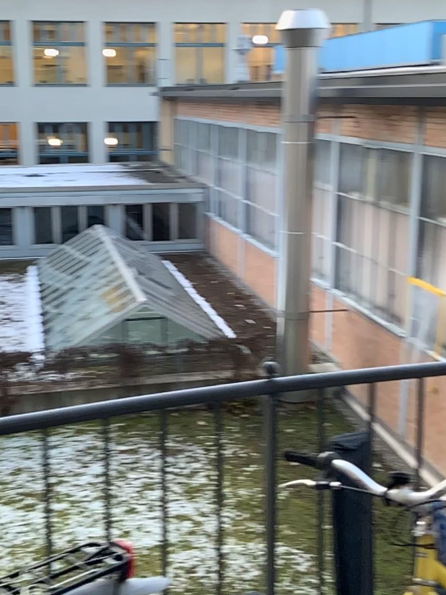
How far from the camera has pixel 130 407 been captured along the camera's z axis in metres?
1.74

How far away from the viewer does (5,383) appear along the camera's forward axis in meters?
1.66

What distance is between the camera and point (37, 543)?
168 centimetres

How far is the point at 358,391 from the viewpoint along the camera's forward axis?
195 cm

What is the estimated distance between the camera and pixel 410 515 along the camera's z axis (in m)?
1.82

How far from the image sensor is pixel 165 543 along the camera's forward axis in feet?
5.99

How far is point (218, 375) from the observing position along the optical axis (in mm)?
1827

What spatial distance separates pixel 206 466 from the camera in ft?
6.05

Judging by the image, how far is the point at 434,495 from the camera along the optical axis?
5.60 feet
